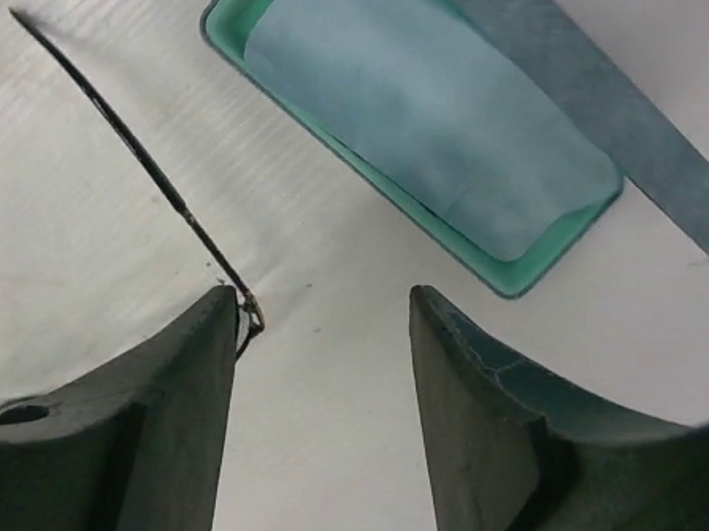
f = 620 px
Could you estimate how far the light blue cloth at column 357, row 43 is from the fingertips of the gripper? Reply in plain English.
The distance from the fingertips to the light blue cloth at column 357, row 43 is 0.108 m.
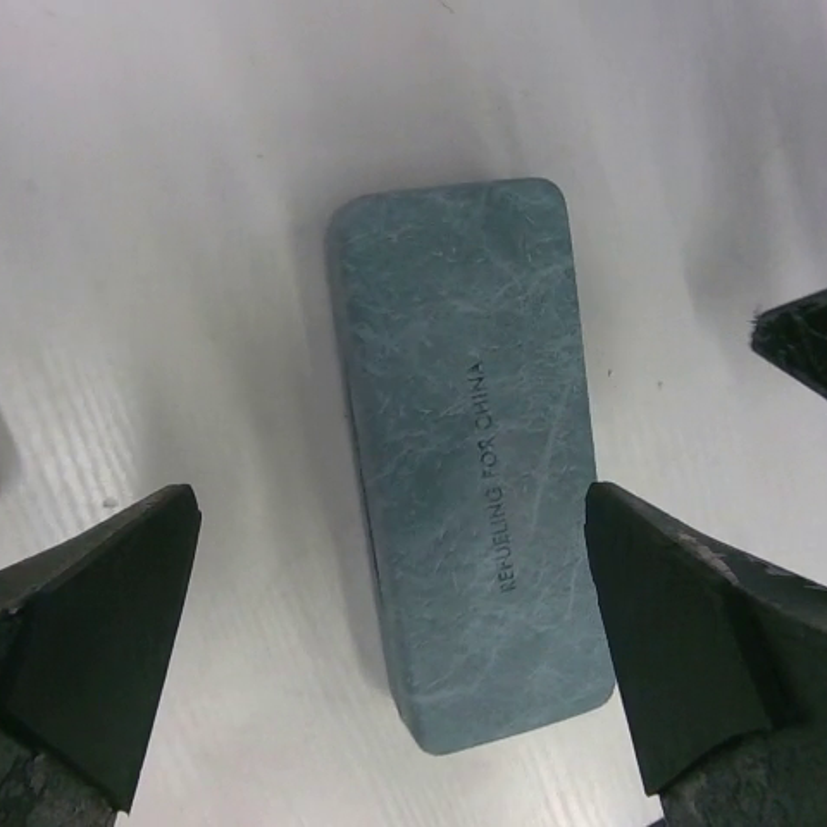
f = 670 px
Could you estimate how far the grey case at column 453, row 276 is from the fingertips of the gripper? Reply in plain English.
The distance from the fingertips to the grey case at column 453, row 276 is 0.064 m.
